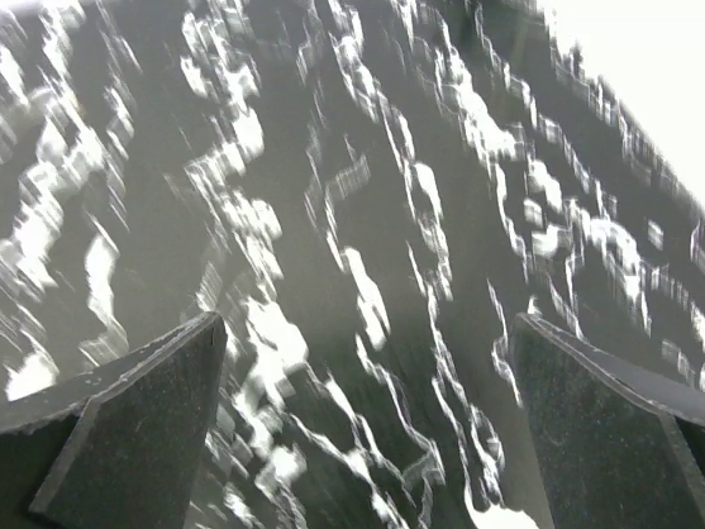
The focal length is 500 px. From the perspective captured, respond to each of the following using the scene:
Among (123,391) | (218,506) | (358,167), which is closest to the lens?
(123,391)

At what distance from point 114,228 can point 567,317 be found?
0.851 feet

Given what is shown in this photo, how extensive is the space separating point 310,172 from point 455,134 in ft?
0.32

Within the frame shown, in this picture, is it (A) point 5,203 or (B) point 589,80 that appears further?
(B) point 589,80

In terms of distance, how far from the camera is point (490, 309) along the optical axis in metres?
0.26

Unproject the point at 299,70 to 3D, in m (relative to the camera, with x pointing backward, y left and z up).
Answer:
(-0.353, 0.038, 0.139)

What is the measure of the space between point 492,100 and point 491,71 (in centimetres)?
2.9

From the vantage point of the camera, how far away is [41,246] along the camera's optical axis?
29.2 centimetres

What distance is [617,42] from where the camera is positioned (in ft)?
1.14

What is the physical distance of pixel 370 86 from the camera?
1.120ft

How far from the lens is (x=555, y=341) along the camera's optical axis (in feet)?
0.38

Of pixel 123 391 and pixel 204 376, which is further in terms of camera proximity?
pixel 204 376

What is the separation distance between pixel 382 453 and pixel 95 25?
0.38m

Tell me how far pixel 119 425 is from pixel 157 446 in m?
0.02

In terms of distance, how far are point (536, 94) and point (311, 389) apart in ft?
0.80

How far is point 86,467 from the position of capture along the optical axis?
0.08 m

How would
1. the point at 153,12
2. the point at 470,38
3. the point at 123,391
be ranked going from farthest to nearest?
the point at 153,12 > the point at 470,38 > the point at 123,391

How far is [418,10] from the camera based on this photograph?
14.98 inches

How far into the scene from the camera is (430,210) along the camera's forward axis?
0.29 metres

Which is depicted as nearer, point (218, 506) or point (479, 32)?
point (218, 506)

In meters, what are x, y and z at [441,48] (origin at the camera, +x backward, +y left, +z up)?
(-0.358, -0.065, 0.158)

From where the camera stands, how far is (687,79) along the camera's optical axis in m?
0.31

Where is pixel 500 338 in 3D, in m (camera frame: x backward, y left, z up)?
(-0.249, -0.075, -0.037)
